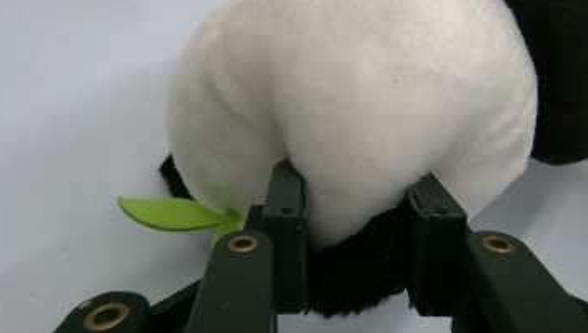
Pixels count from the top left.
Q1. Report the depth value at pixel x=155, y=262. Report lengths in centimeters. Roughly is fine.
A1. 15 centimeters

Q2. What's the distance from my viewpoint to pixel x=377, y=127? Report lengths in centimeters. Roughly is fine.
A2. 8 centimeters

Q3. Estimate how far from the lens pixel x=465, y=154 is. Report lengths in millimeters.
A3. 93 millimeters

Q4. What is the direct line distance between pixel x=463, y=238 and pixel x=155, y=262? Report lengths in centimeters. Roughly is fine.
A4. 12 centimeters

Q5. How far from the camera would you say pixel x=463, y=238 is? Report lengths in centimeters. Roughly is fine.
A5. 7 centimeters

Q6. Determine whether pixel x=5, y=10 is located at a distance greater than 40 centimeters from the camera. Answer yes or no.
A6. no

